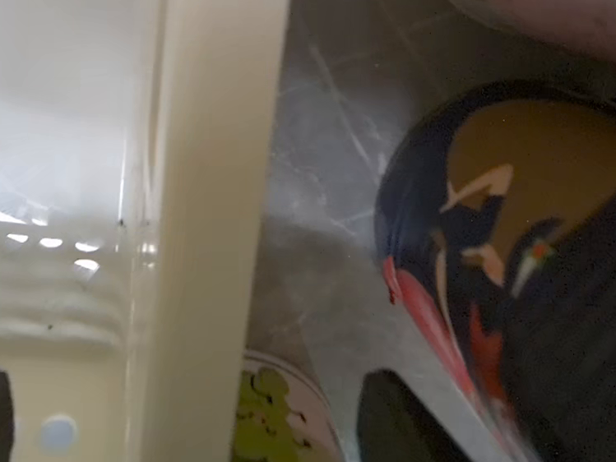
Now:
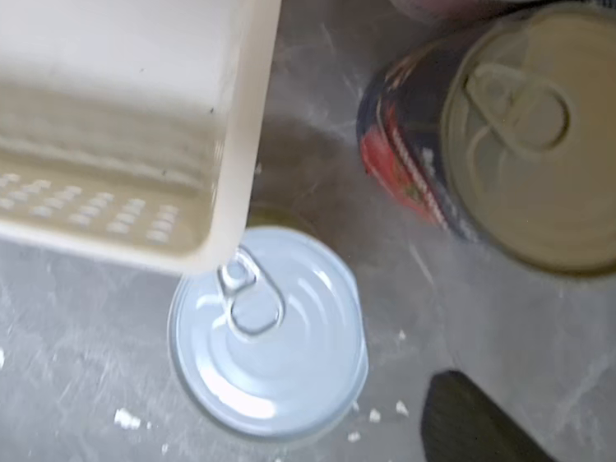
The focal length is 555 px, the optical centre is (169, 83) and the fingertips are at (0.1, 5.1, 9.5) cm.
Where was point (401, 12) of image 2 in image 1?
[468, 19]
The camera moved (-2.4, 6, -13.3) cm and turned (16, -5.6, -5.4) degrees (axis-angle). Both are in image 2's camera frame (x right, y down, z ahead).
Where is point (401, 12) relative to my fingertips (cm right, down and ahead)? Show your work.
In image 1: (468, 19)
Lens distortion: small
With the camera's turn undone = (468, 19) rotated by (-16, 5.6, 5.4) degrees = (545, 209)
Shift in y = 209 - 12 = 197 px
Pixels from centre = 209 - 83 = 126 px
Depth = (focal length * move down - pixels from centre * move ahead) / shift = (555 * 6 - 126 * (-13.3)) / 197 = (3330 - (-1675.8)) / 197 = 5005.8 / 197 = 25.4 cm
Right of the camera: about 10.6 cm
Down from the camera: about -3.0 cm
From the fingertips = (right, down, depth) - fingertips = (10.6, -3.0, 25.4) - (0.1, 5.1, 9.5) = (10.5, -8.1, 15.9) cm
Between the fingers? no
